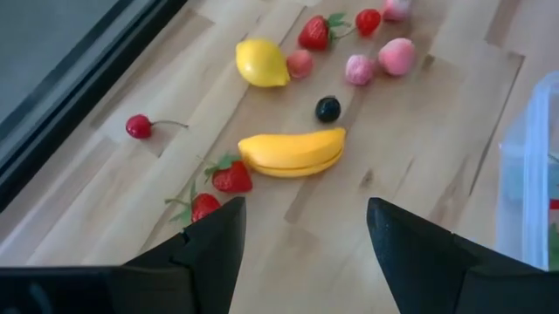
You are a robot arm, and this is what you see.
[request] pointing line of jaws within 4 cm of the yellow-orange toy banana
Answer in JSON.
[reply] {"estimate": true}
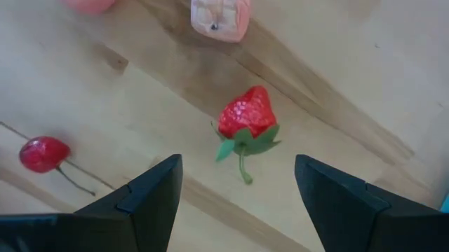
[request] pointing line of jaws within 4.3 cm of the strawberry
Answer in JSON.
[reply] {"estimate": true}
